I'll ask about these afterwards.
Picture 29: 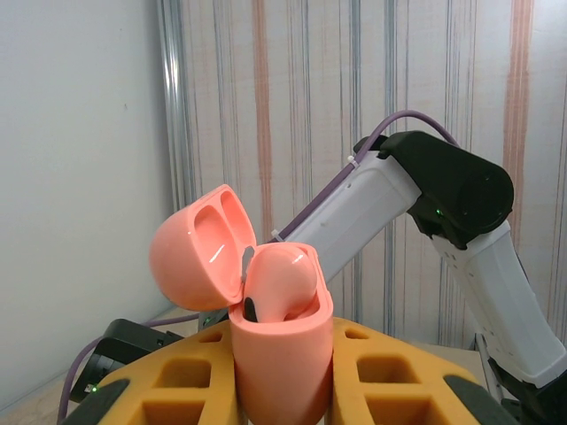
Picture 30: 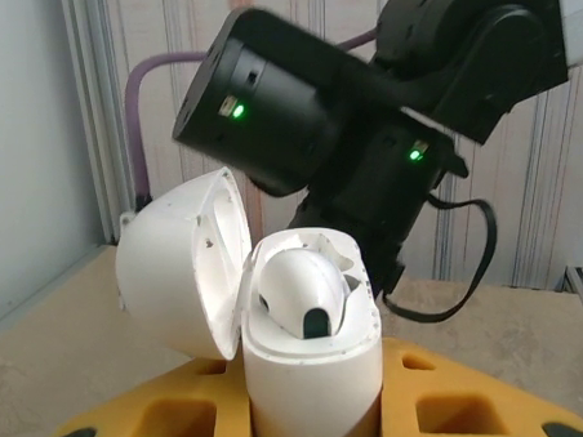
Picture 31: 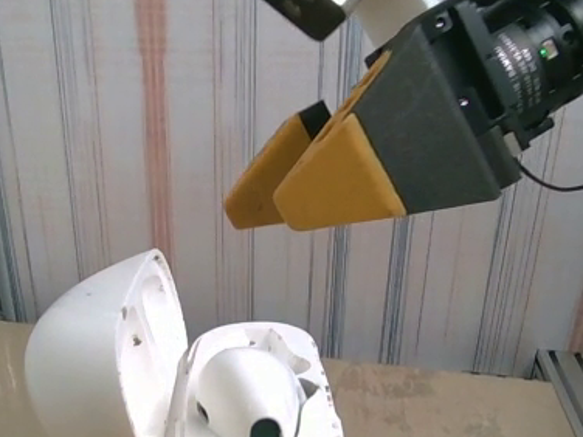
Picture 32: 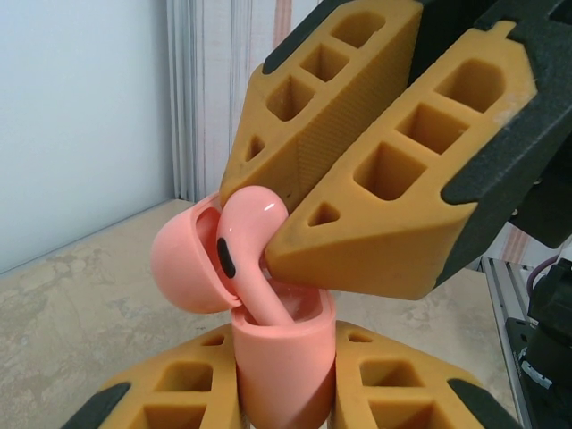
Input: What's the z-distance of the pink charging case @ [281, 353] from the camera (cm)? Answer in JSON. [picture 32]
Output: {"answer_cm": 6.3}
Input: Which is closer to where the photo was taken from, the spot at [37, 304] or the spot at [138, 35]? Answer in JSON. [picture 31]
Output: {"answer": "spot at [138, 35]"}
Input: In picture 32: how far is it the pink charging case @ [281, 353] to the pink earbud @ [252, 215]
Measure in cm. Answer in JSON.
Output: {"answer_cm": 2.6}
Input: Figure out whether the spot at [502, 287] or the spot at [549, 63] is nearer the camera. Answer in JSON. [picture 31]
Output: {"answer": "spot at [549, 63]"}
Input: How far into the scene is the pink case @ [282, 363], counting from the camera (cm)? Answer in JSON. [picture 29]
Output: {"answer_cm": 6.4}
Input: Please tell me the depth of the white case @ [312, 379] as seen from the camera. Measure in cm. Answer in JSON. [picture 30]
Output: {"answer_cm": 6.8}
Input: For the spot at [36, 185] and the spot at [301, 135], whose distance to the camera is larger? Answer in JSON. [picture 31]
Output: {"answer": "spot at [36, 185]"}
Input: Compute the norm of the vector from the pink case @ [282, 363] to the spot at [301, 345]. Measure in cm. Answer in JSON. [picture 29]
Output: {"answer_cm": 0.5}
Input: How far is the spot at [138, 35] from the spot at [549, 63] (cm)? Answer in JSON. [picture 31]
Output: {"answer_cm": 54.9}
